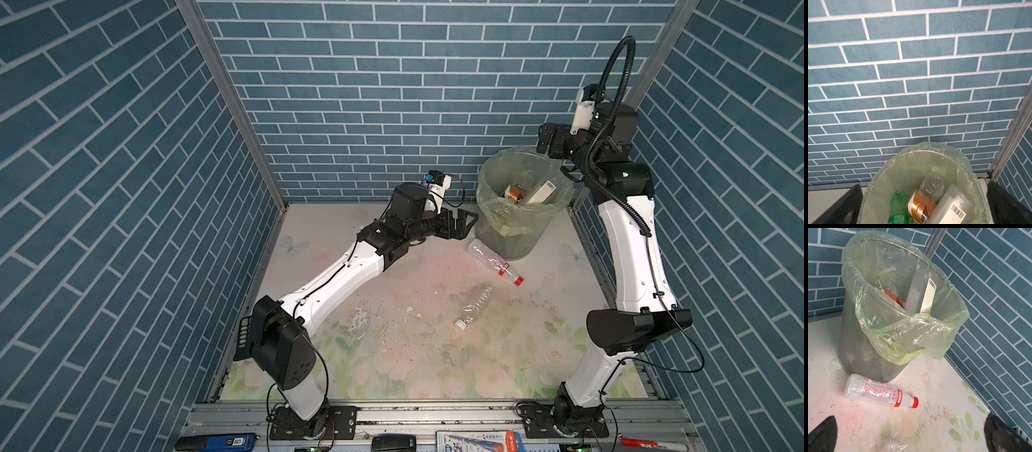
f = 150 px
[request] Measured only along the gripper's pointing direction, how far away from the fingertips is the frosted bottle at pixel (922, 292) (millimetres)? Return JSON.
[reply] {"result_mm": 295}
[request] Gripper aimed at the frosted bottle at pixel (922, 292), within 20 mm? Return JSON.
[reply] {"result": false}
